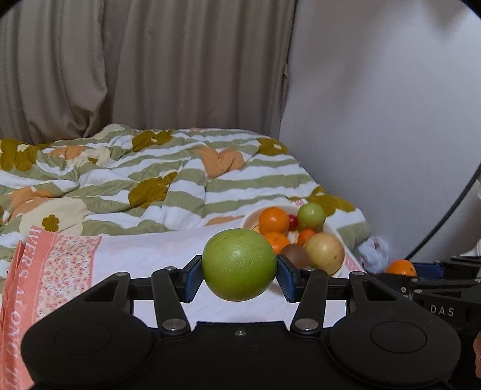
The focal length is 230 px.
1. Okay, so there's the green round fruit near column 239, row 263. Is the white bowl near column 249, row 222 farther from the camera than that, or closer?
farther
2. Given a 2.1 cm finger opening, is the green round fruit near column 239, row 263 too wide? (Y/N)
Y
